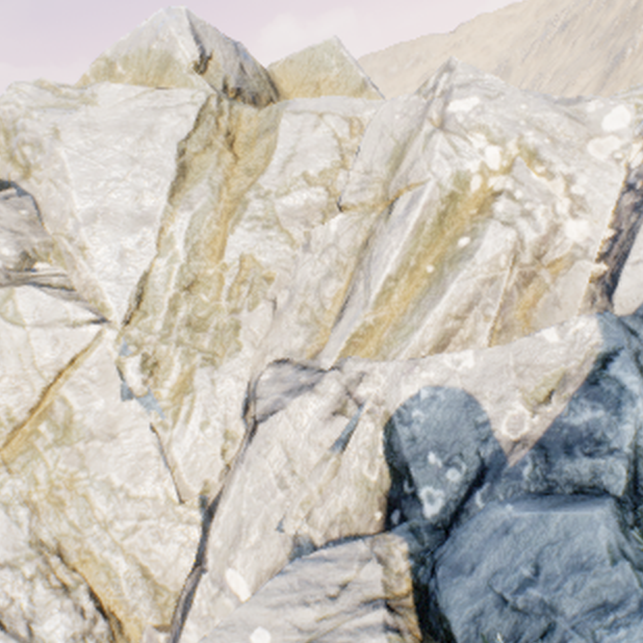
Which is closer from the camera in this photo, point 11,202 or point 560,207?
point 560,207

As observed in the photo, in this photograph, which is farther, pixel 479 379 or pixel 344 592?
pixel 479 379

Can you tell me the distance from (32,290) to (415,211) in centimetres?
955

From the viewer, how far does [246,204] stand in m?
17.7

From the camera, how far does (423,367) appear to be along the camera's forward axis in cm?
1171

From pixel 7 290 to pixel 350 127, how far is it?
32.0ft

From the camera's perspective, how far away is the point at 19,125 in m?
19.7

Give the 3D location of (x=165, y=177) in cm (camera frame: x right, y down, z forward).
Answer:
(-410, -393, 1782)

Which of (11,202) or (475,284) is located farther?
(11,202)

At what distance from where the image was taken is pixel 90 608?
50.6 feet

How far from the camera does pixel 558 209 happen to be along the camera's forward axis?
12.4 m

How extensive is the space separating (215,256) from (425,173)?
6.54 meters

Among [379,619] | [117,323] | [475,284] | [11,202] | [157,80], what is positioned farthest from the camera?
[157,80]

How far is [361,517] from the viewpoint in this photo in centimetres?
1152

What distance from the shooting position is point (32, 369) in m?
16.4

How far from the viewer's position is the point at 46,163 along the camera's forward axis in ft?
60.9

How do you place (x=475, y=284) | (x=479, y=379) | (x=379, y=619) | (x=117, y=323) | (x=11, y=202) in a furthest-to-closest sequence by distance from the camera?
1. (x=11, y=202)
2. (x=117, y=323)
3. (x=475, y=284)
4. (x=479, y=379)
5. (x=379, y=619)

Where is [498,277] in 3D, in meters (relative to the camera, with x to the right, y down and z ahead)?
(3.38, -0.88, 12.39)

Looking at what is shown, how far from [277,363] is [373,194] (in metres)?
4.44

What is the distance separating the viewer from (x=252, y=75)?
22.4 m

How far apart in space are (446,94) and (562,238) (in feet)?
15.7

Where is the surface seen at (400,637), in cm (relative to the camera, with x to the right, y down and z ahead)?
(101, 373, 869)

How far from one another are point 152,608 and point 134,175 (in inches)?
400
